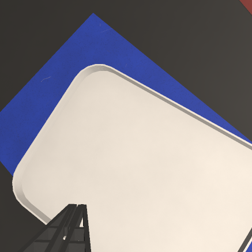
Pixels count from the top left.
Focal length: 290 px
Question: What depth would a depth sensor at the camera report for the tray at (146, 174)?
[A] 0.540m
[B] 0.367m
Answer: B

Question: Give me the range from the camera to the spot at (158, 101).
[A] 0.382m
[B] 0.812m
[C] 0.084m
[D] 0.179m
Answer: A

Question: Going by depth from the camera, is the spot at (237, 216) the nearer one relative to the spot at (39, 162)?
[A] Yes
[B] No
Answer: A

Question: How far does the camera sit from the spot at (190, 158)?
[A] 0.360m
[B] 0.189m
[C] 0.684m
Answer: A

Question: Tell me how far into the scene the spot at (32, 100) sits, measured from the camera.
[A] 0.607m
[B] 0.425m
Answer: B

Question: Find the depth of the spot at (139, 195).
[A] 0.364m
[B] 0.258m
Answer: A

